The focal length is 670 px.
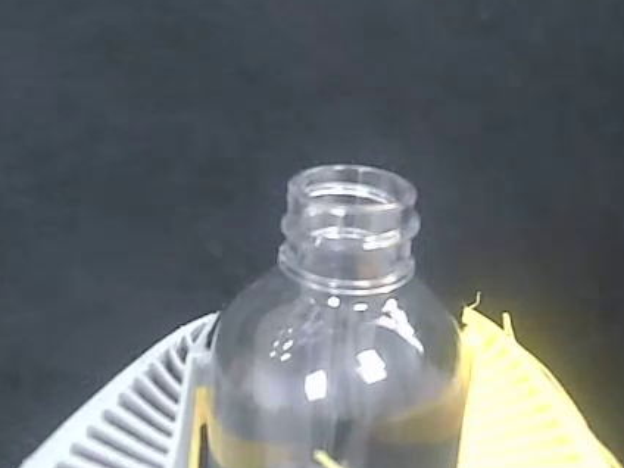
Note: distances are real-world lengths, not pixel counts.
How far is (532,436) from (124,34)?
0.14 meters

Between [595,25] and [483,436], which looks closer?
[483,436]

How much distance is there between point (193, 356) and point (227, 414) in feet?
0.04

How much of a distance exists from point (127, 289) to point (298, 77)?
72mm

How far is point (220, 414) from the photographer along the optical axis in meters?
0.11

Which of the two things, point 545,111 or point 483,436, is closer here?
point 483,436

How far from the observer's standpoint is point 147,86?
0.18m

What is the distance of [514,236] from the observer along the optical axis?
0.601ft

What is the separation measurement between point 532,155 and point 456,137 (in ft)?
0.07

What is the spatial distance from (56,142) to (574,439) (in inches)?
5.53

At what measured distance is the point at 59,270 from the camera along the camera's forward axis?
173 mm

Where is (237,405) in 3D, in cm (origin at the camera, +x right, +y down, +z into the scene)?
(-1.2, 2.7, 10.7)

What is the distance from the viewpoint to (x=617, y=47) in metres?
0.19

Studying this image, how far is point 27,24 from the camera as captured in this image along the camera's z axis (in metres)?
0.17

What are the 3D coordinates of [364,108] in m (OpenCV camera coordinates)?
(0.014, -0.034, 0.181)

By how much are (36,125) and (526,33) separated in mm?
133

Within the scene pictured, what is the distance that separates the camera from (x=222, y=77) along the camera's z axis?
178 mm

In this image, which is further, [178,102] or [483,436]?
[178,102]

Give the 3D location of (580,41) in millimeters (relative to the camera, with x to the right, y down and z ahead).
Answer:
(75, -53, 186)

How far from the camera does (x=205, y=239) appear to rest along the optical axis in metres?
0.18

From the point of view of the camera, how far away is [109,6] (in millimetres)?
176
